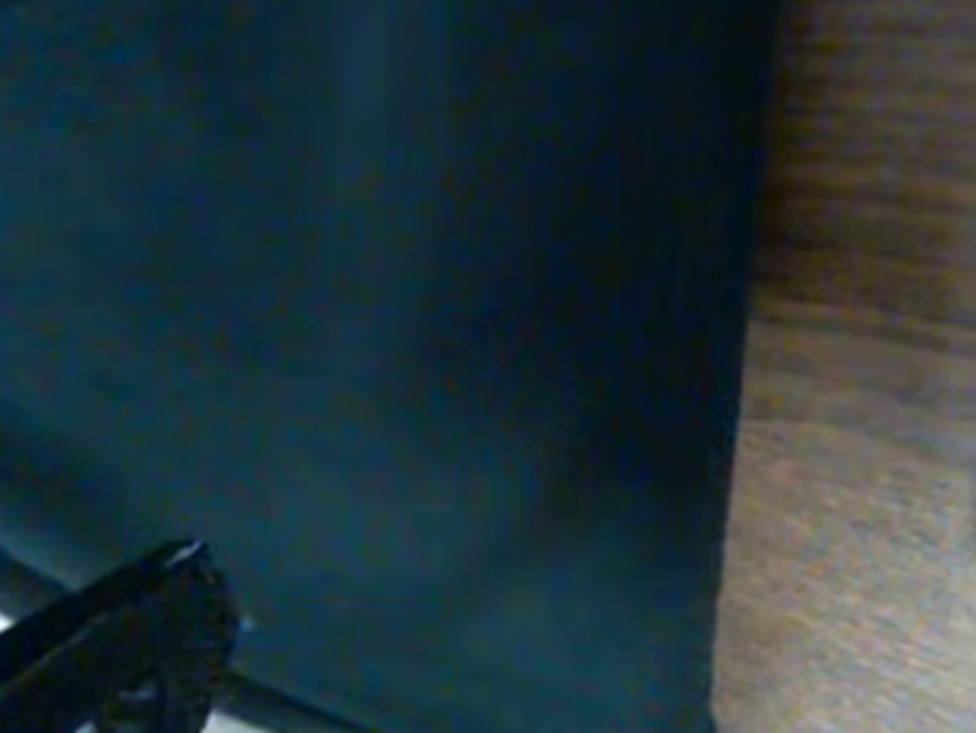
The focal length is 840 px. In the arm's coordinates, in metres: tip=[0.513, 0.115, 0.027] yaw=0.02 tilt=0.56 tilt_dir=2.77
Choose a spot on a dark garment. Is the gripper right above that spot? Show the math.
Dark garment: at (275, 91)
Spot straight below the gripper: (729, 469)
Gap right in the image: about -0.081 m
Gap up in the image: about 0.055 m
Image right, in the arm's axes = (cos(yaw), sin(yaw)) = (cos(0.02), sin(0.02)) = (1.000, 0.020)
Image up, in the arm's axes = (-sin(yaw), cos(yaw)) = (-0.020, 1.000)
Move = gap right * image right + gap up * image up = -0.081 * (1.000, 0.020) + 0.055 * (-0.020, 1.000) = (-0.082, 0.053) m
New position = tip + move = (0.513, 0.115) + (-0.082, 0.053) = (0.431, 0.168) m
Distance to move = sqrt((-0.082)^2 + 0.053^2) = 0.098 m
Lined up (within 0.02 m)? 0.098 >= 0.02, so no
